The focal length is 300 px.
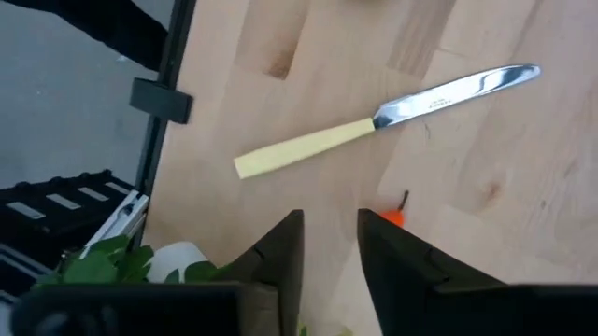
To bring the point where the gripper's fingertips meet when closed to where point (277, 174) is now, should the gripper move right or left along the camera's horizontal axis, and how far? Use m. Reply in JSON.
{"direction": "left", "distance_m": 0.029}

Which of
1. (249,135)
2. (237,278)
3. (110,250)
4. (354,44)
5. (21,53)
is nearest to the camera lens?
(237,278)

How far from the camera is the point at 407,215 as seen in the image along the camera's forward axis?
22.5cm

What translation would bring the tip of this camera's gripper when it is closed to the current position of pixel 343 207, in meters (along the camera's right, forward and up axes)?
(0.023, 0.127, -0.011)

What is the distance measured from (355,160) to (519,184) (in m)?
0.111

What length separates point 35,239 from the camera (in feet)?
1.091

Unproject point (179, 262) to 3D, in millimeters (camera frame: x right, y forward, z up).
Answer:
(-89, 223, -69)

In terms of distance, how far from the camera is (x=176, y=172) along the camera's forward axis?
0.885 ft

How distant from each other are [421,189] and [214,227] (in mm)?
176

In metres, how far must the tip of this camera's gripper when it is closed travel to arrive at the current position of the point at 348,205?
0.129

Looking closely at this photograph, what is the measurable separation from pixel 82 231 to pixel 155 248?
0.152 m

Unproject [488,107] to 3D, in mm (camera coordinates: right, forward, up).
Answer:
(126, 200, 42)

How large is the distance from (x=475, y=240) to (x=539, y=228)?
41 millimetres

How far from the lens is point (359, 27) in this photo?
212mm

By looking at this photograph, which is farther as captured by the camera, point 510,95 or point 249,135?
point 249,135

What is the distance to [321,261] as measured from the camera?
0.813 ft

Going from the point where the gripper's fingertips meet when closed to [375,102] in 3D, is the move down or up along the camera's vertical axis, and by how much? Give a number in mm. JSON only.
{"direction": "up", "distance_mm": 67}

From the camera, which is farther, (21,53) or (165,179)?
(21,53)

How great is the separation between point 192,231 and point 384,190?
17.4 cm

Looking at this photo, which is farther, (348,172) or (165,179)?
(165,179)

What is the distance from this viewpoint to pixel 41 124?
1401 mm

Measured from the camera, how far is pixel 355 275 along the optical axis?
24.3 centimetres

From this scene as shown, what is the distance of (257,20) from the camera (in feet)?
0.751

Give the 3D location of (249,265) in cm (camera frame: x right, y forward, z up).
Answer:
(-1.1, 6.4, -2.0)

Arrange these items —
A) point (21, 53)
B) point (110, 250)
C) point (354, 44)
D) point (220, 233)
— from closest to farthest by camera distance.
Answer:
point (110, 250)
point (354, 44)
point (220, 233)
point (21, 53)

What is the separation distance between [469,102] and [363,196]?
0.097 metres

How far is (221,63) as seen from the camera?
0.793 ft
